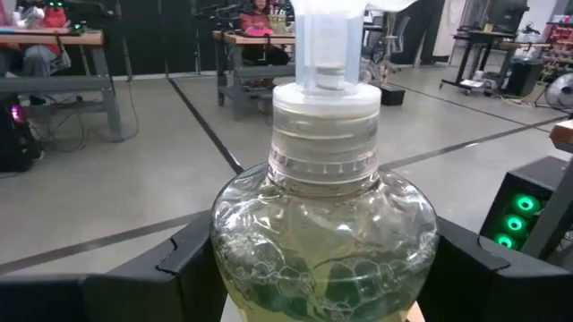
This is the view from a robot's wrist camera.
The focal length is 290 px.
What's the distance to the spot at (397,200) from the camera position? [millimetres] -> 76
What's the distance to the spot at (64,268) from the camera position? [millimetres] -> 1302
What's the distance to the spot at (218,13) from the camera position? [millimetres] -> 3215
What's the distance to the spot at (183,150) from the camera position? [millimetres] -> 2387
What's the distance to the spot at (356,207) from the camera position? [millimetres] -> 70
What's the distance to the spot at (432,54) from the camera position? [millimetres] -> 5441
